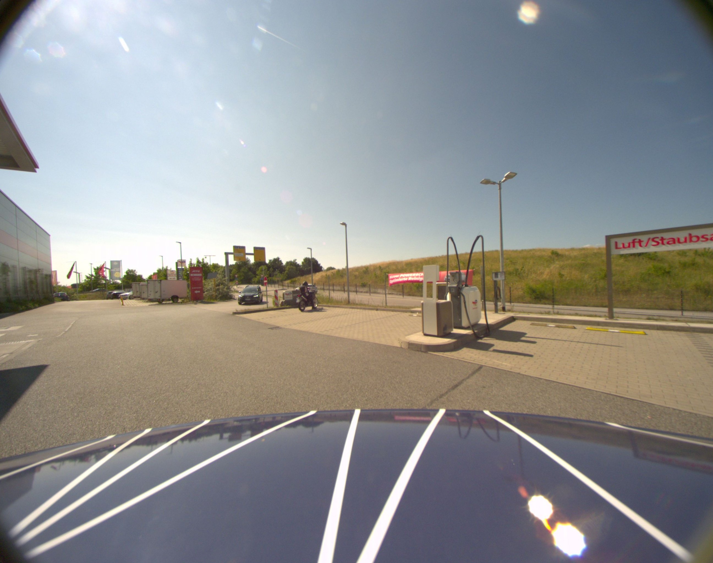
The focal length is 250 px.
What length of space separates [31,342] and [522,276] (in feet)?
125

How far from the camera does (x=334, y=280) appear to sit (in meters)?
52.9

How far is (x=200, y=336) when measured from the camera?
882 centimetres

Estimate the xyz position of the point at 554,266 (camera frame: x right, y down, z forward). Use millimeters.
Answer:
(24065, -2198, 30573)

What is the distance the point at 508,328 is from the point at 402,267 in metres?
41.1

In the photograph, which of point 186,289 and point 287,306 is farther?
point 186,289

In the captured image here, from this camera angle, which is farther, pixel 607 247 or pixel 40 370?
pixel 607 247

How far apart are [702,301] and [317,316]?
29.8 metres

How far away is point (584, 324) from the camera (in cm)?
749

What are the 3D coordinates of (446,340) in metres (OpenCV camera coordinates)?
(2.03, 1.28, 5.74)

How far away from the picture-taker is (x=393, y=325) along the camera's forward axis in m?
9.45

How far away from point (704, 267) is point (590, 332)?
116ft

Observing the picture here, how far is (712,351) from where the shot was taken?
5117mm

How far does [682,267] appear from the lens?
26272mm

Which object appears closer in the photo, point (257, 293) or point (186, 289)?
point (257, 293)

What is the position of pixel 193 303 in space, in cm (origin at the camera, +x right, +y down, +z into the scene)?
(-1555, 179, 2365)

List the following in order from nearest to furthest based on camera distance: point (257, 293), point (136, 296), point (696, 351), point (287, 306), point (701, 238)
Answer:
point (696, 351) < point (701, 238) < point (287, 306) < point (257, 293) < point (136, 296)

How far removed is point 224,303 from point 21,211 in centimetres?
1998

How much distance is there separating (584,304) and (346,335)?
979 inches

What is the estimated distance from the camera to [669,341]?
19.1 ft

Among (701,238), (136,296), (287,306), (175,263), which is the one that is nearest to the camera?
(701,238)

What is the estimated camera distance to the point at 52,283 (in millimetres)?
32584

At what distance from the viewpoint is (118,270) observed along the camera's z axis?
51.5 metres
